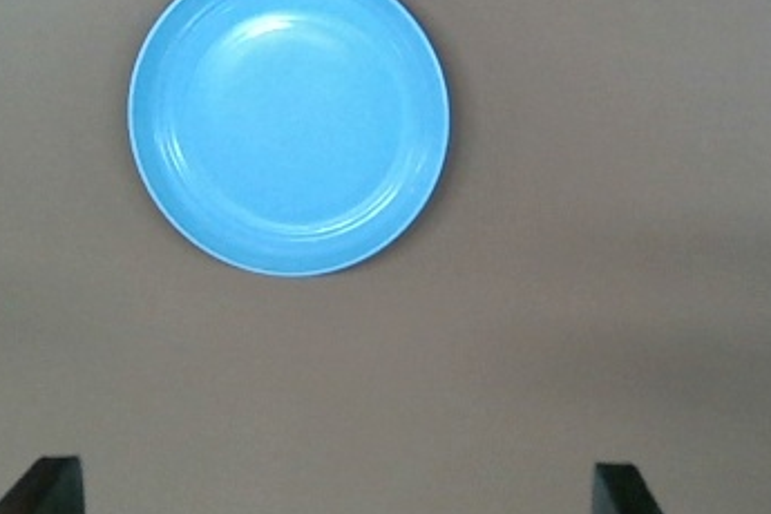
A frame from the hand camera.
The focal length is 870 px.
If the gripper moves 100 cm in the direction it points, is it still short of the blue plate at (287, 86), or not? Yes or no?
no
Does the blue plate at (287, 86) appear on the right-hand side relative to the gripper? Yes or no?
no
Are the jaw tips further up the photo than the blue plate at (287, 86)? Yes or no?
no
